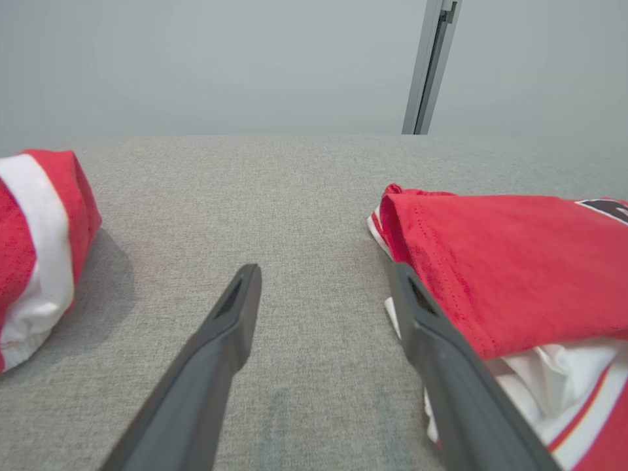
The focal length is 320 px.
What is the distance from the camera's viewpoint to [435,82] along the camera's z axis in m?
0.63

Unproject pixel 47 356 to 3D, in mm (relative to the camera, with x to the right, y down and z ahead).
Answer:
(-134, 61, 166)

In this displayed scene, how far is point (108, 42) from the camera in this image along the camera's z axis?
53.9cm

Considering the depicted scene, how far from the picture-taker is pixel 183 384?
6.5 cm

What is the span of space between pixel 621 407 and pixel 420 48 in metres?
0.62

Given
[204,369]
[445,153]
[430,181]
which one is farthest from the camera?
[445,153]

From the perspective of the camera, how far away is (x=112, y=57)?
0.55 metres

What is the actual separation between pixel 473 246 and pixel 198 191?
21.8 cm

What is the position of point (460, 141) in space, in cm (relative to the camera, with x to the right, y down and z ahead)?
(17.9, -11.5, 38.5)

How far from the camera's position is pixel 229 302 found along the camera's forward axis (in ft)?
0.29

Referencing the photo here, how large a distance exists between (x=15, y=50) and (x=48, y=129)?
0.14 meters

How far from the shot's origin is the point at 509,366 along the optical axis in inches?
5.39

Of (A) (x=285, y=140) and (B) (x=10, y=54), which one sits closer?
(A) (x=285, y=140)

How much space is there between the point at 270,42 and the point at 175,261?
1.616 ft

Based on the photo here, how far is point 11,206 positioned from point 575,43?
0.87 metres

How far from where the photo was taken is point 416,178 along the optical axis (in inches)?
11.72

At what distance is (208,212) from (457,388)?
0.735 feet

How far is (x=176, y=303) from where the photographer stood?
0.19 metres

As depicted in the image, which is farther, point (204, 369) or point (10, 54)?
point (10, 54)

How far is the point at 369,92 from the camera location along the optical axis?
0.63 meters

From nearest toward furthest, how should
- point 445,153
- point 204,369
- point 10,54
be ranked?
point 204,369
point 445,153
point 10,54

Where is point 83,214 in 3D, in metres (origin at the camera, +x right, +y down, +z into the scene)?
(-0.104, -0.009, 0.149)

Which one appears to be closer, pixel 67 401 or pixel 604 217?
pixel 67 401
